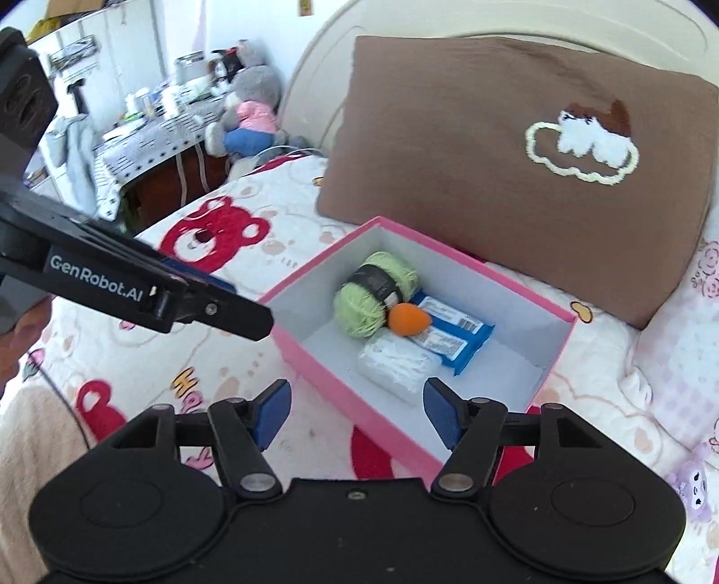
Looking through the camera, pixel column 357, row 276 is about 16.3 inches away.
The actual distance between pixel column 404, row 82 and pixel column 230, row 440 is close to 22.1 inches.
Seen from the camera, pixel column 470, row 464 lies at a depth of 2.4 inches.
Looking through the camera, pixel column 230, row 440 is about 2.8 inches away.
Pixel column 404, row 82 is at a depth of 17.7 inches.
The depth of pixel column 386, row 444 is 12.3 inches.
